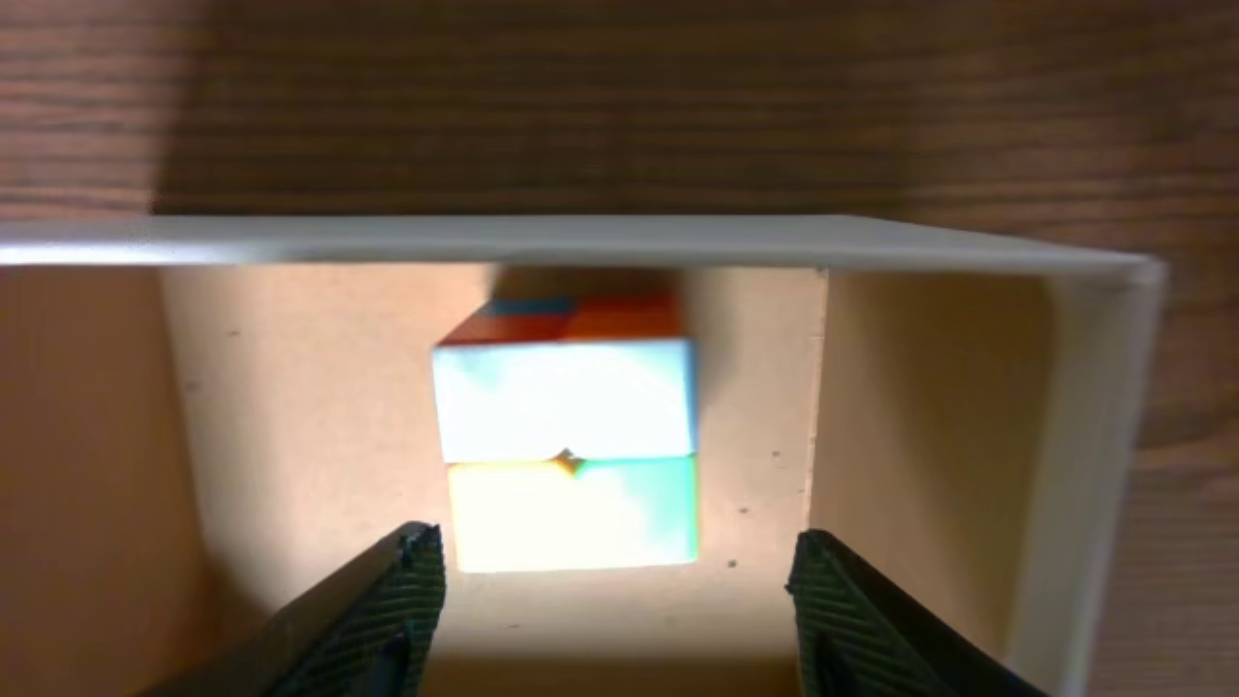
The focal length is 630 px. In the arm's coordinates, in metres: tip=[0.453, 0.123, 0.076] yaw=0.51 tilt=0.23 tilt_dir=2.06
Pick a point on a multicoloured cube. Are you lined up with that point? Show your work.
Multicoloured cube: at (562, 370)
Spot straight below the gripper: (613, 491)
Error right in the picture ≈ -0.011 m
Error up in the picture ≈ 0.024 m
Picture right, in the arm's axes = (cos(yaw), sin(yaw)) = (cos(0.51), sin(0.51)) = (0.873, 0.488)
Picture up, in the arm's axes = (-sin(yaw), cos(yaw)) = (-0.488, 0.873)
Move = error right × picture right + error up × picture up = -0.011 × (0.873, 0.488) + 0.024 × (-0.488, 0.873) = (-0.021, 0.016) m
Target = tip + move = (0.453, 0.123) + (-0.021, 0.016) = (0.432, 0.139) m
Distance to move = √((-0.021)² + 0.016²) = 0.026 m
Lined up (within 0.02 m)? 0.026 ≥ 0.02, so no
